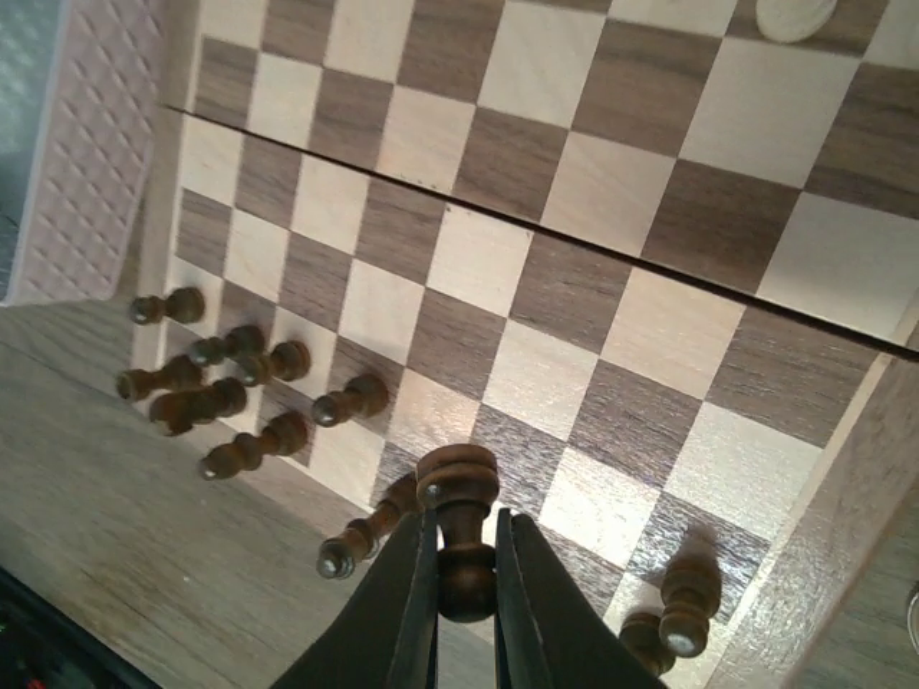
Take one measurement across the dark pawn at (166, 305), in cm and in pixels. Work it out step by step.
Real span ≈ 2.8 cm
Edge pixels: (129, 308), (203, 304)
Span in the image = √((203 - 129)² + (308 - 304)²) = 74 px
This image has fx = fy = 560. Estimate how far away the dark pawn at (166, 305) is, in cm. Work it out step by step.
Depth = focal length × real span / span in the image = 560 × 2.8 / 74 = 21.2 cm
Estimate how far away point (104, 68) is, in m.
0.233
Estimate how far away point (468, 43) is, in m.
0.167
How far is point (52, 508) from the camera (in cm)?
37.7
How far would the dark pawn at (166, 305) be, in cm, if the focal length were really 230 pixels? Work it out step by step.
Depth = focal length × real span / span in the image = 230 × 2.8 / 74 = 8.7 cm
